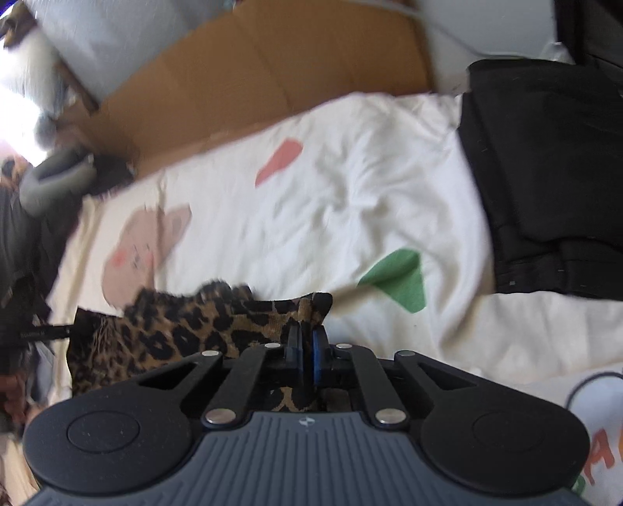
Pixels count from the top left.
- If you measured from the camera, would the surface at (385,32) or the folded black garment at (545,187) be closer?
- the folded black garment at (545,187)
- does the surface at (297,43) sit closer to the lens than the surface at (506,127) does
Reply YES or NO.
- NO
- More than 27 centimetres between the camera and the surface at (222,66)? Reply YES or NO.
- YES
- Let me know the depth of the surface at (248,114). Use centimetres.
- 46 centimetres
- Does the surface at (502,137) appear closer to the camera than the surface at (151,173) in this picture? Reply YES or NO.
- YES
- what is distance between the folded black garment at (545,187) and the surface at (297,43)
Use centimetres.
- 36 centimetres
- distance the surface at (385,32) and the surface at (222,66)
Use centimetres.
- 27 centimetres
